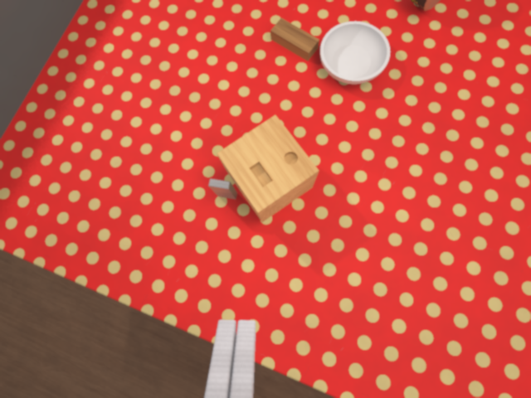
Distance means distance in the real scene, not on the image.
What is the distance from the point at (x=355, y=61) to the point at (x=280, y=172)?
Around 0.239 m

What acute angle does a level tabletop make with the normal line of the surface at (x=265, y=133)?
Around 90°

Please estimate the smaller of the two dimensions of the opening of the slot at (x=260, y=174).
Around 0.014 m

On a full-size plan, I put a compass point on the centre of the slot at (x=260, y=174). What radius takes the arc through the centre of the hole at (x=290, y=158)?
Around 0.039 m

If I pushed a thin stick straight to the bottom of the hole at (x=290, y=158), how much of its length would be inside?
Around 0.007 m

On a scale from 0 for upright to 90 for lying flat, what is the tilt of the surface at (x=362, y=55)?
Around 89°

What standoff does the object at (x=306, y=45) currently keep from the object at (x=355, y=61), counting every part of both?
Around 0.008 m

